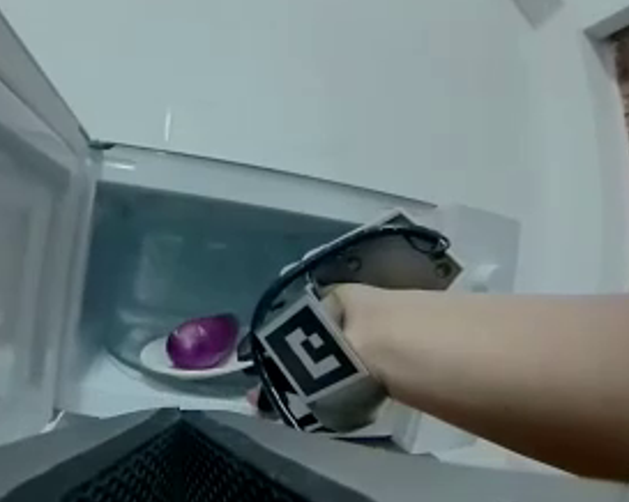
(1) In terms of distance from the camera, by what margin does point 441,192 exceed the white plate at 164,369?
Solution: 51.3 cm
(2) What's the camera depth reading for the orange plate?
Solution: not in view
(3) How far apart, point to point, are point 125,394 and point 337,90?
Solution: 67.6 cm
